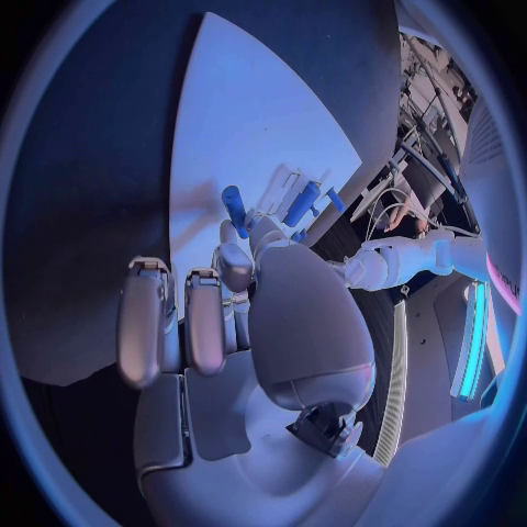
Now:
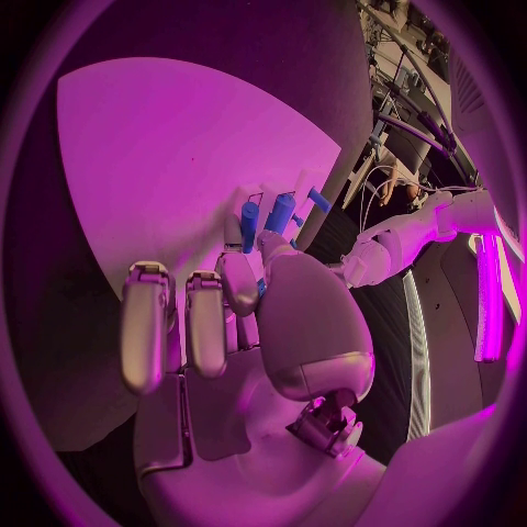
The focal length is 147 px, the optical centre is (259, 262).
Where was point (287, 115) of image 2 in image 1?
[329, 123]
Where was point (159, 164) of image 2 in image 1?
[244, 121]
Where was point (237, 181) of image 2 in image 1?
[283, 159]
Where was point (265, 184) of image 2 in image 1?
[300, 169]
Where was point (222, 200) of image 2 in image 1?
[269, 169]
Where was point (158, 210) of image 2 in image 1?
[229, 155]
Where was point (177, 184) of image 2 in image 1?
[248, 142]
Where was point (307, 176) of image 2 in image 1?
[330, 176]
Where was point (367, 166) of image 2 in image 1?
[381, 187]
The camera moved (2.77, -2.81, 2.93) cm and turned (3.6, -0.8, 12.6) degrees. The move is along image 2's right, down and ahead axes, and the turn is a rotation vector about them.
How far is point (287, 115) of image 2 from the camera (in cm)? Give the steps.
In image 1: (329, 123)
Lens distortion: too large to triangulate
Depth ≈ 10.8 cm
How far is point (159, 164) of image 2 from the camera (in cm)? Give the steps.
In image 1: (244, 121)
Lens distortion: too large to triangulate
Depth ≈ 6.2 cm
